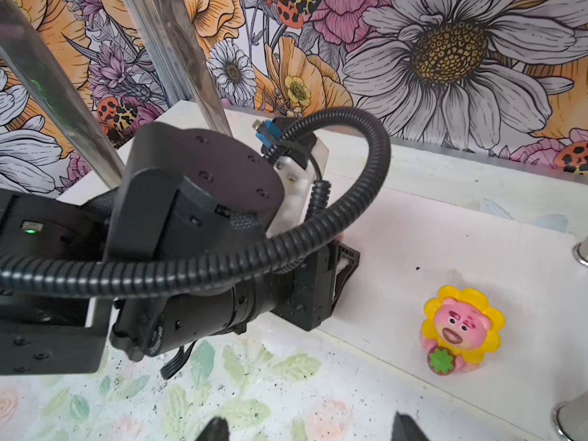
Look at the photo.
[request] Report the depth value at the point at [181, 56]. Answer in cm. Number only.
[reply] 40.4
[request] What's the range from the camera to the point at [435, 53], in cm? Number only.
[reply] 47.8
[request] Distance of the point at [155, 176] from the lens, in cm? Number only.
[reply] 13.1
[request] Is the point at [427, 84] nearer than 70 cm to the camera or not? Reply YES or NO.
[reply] YES.
